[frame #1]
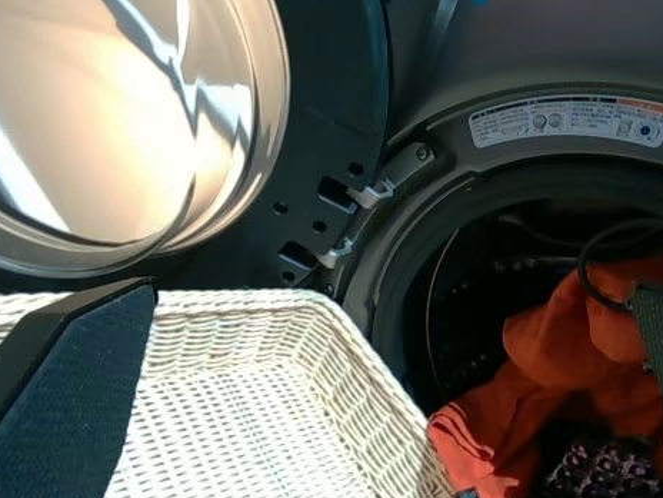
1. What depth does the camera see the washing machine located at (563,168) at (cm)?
Its depth is about 35.0 centimetres.
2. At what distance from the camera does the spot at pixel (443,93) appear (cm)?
37.9 centimetres, roughly.
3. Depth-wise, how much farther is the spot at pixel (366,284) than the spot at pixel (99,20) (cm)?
It's 13.8 centimetres deeper.
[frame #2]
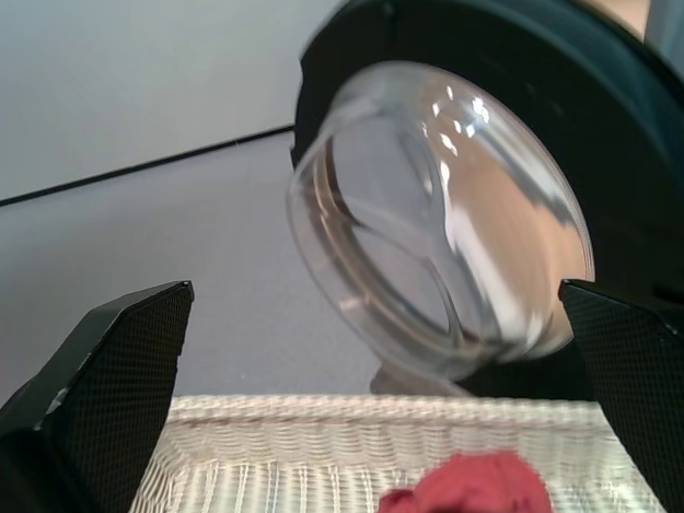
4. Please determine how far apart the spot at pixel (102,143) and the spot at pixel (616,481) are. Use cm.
Roughly 198.7 centimetres in a straight line.
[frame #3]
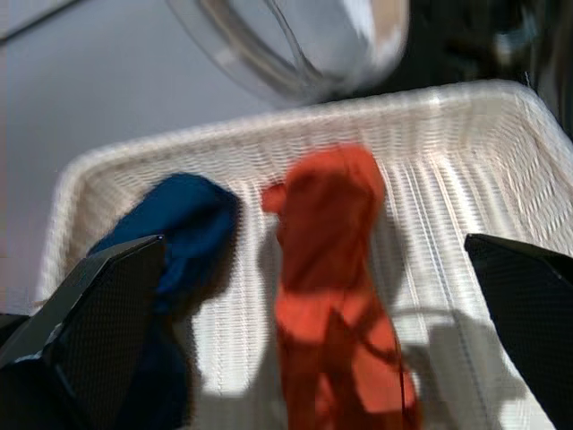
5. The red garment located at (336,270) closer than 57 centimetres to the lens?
yes
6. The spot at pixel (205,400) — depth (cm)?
I'd say 29.0 centimetres.
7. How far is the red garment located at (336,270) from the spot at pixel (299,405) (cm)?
It's about 10.2 centimetres.
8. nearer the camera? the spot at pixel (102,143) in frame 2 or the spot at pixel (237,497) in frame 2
the spot at pixel (237,497) in frame 2
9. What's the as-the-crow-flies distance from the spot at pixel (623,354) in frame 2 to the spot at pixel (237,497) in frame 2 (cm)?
roughly 33.4 centimetres
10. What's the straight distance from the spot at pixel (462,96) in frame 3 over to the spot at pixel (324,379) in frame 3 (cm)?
roughly 26.0 centimetres
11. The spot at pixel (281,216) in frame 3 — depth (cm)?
It's 32.0 centimetres away.
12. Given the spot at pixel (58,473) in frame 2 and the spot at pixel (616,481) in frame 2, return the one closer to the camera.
The spot at pixel (58,473) in frame 2 is closest.
